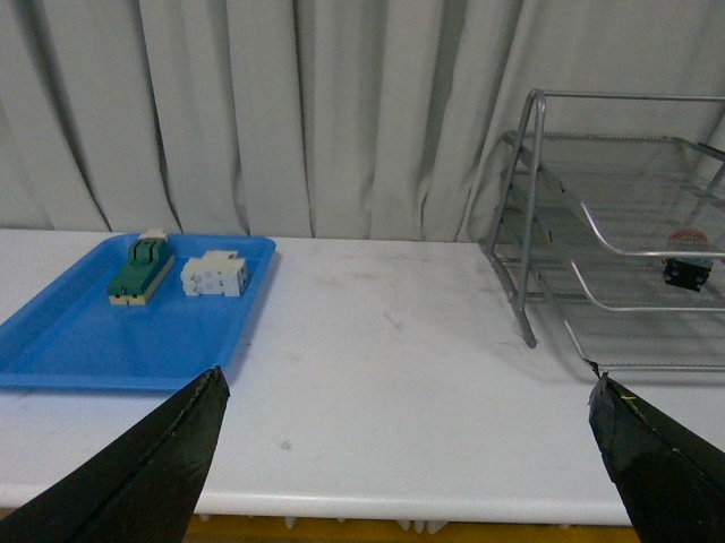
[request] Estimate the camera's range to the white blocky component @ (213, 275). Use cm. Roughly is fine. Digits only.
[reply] 60
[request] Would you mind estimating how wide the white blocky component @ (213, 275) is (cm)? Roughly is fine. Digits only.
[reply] 8
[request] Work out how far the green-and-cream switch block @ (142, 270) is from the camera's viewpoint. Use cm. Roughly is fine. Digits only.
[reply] 61
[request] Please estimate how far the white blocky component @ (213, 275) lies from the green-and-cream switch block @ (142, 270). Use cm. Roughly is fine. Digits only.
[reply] 10
